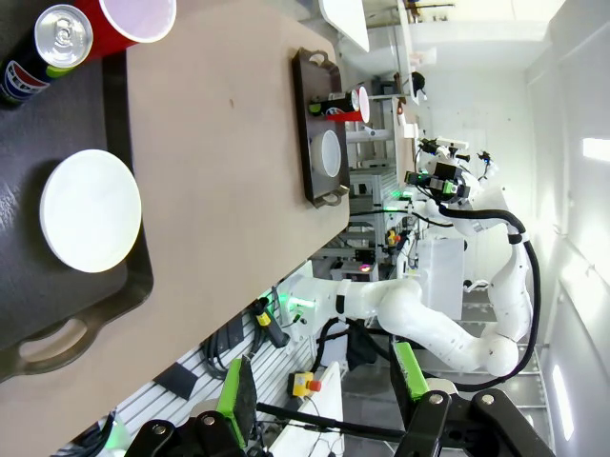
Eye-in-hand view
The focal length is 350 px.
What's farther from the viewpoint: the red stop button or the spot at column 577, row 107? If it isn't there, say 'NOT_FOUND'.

the spot at column 577, row 107

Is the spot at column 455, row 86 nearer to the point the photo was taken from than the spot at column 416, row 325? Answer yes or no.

no

